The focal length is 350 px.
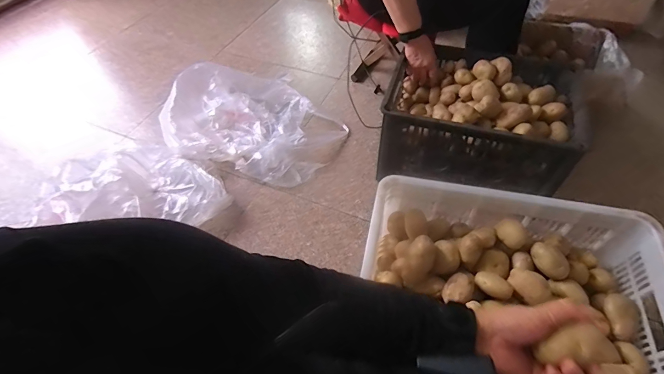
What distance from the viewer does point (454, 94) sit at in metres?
1.01

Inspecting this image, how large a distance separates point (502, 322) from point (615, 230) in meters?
0.52

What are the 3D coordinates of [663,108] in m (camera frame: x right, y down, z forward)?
(1.247, -0.296, 1.299)

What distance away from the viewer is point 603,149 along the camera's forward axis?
1.07 meters

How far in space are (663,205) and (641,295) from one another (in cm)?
59.1

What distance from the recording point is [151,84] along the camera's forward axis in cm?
147.5

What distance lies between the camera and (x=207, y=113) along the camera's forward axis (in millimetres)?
1273

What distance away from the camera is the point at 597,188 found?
103.3 cm

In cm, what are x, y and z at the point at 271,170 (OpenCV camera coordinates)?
(-19.5, -5.4, 110.9)

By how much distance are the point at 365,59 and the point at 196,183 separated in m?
0.88

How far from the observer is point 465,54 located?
3.533ft

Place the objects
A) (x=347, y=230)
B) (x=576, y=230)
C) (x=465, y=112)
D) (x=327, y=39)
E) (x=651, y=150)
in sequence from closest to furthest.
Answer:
1. (x=576, y=230)
2. (x=465, y=112)
3. (x=347, y=230)
4. (x=651, y=150)
5. (x=327, y=39)

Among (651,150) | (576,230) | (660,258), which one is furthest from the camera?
(651,150)

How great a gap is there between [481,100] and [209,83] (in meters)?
0.93

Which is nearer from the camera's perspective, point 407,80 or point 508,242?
point 508,242

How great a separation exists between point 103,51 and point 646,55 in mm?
2443

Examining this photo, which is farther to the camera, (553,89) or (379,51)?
(379,51)

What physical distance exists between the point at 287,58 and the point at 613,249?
1387 millimetres

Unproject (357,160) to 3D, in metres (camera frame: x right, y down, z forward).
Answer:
(0.087, -0.092, 1.184)

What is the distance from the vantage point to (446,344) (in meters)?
0.34

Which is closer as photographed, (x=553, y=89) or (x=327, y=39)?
(x=553, y=89)

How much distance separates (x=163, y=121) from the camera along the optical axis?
1.17 meters

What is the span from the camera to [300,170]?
45.35 inches
